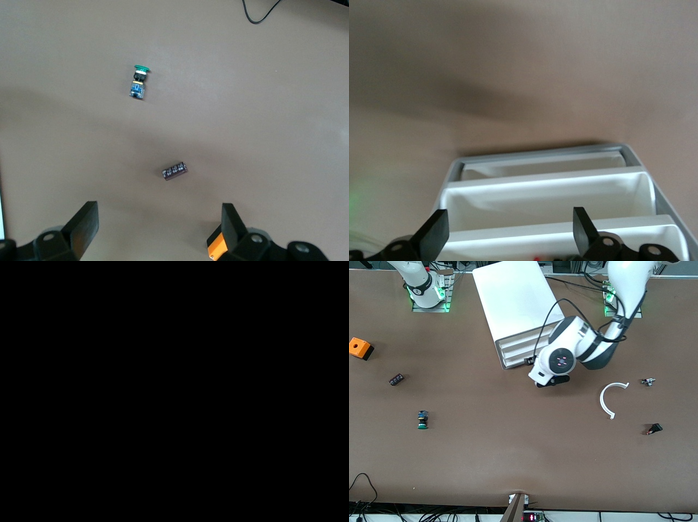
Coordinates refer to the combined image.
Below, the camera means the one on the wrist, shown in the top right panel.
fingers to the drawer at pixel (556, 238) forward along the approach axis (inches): 1.7
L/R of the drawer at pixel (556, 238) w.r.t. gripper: right
